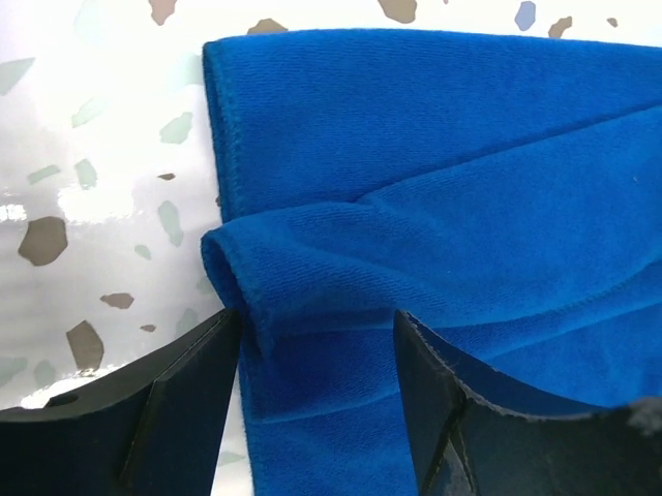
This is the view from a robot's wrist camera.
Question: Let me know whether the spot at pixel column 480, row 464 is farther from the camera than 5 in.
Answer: no

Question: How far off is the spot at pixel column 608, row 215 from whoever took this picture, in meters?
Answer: 0.211

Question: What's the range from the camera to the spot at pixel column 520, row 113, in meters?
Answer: 0.194

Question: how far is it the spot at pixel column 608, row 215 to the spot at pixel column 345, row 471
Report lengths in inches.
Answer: 7.4

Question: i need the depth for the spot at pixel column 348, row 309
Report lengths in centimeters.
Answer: 14.8

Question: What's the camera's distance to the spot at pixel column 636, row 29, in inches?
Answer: 8.7

